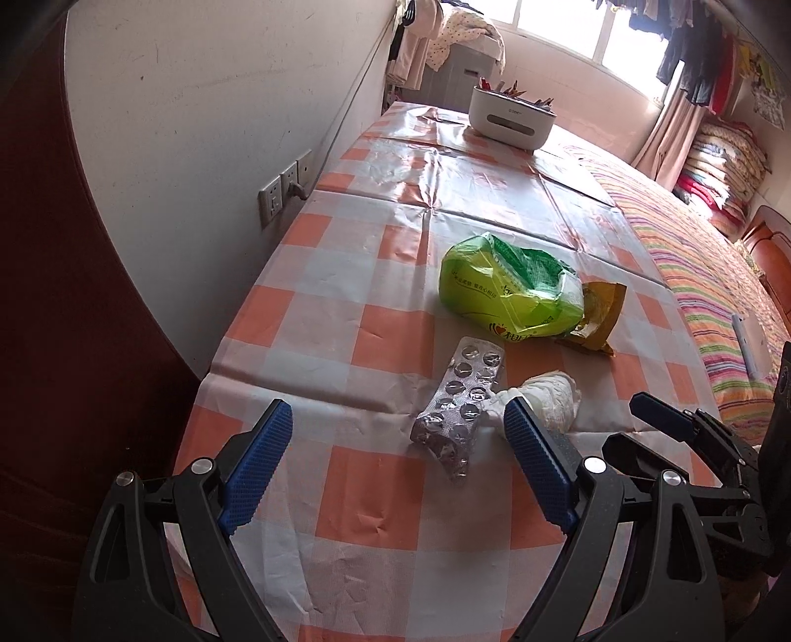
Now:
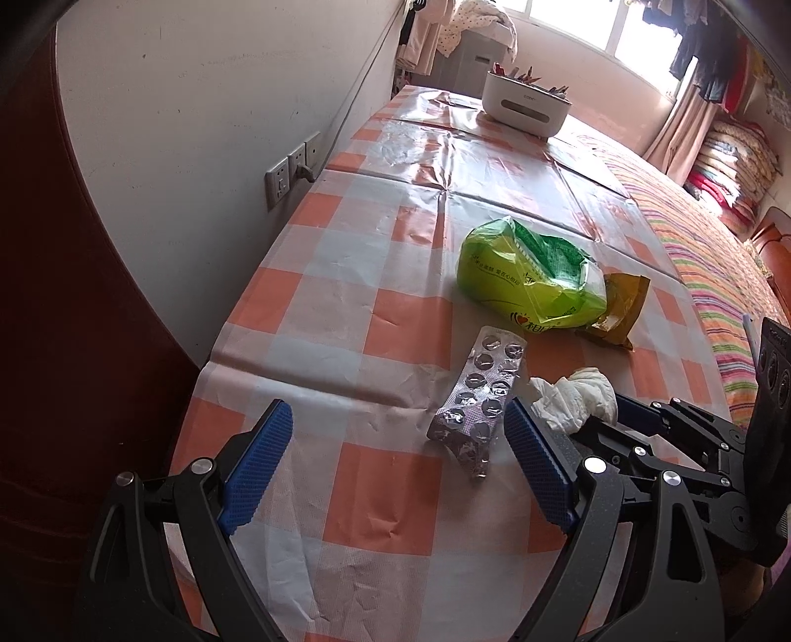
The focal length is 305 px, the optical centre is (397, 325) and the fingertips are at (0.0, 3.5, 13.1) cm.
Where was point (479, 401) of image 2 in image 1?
[458, 406]
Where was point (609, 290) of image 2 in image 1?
[587, 299]
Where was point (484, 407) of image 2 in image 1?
[462, 411]
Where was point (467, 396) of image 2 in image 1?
[447, 402]
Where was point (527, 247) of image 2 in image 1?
[506, 260]
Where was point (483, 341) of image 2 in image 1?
[463, 350]
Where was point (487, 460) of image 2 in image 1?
[466, 460]
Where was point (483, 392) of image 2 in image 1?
[461, 398]
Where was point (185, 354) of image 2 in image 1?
[186, 365]
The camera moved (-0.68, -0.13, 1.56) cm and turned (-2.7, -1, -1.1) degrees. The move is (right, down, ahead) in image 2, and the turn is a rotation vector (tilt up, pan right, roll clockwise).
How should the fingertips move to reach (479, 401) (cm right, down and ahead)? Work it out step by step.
Same point in image 1: (458, 406)
Lens distortion: too large to triangulate
Depth ~ 15.6 cm
Right of the camera ~ 4.4 cm
Down from the camera ~ 4.1 cm
From the fingertips = (right, down, depth) - fingertips = (4.4, 4.1, 15.6) - (0.0, 3.5, 13.1) = (4.4, 0.6, 2.5) cm
Between the fingers? no
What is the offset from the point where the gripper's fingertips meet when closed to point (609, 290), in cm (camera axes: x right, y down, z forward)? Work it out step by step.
Same point in image 1: (587, 299)
Lens distortion: too large to triangulate
Depth ~ 21.3 cm
Right of the camera ~ 18.1 cm
Down from the camera ~ -3.0 cm
From the fingertips = (right, down, depth) - fingertips = (18.1, -3.0, 21.3) - (0.0, 3.5, 13.1) = (18.1, -6.5, 8.2) cm
Between the fingers? no
